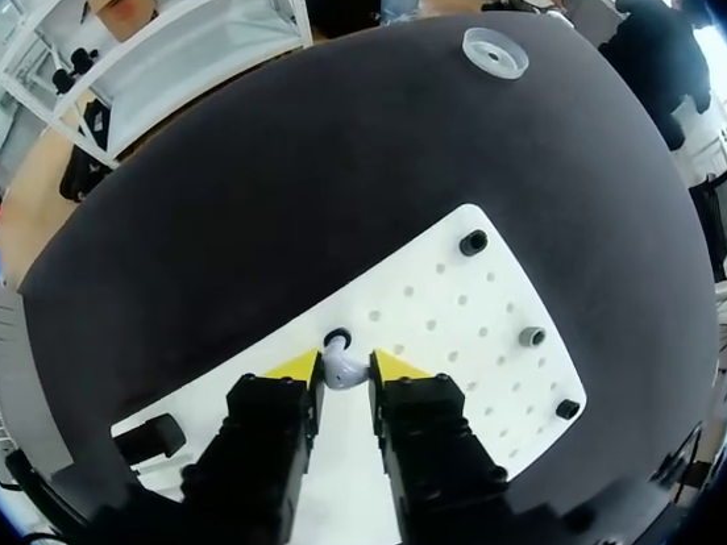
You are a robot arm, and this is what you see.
**Can you measure the surface at (325,325) to the surface at (518,107)? Use millimetres.**
204

**Give a pixel on a white board, and its distance along the optical axis in millimetres.**
(477,328), 132 millimetres

**What's the distance to the surface at (505,94) from the camera position? Use millimetres.**
162

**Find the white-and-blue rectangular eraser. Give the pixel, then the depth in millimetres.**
No white-and-blue rectangular eraser in this image

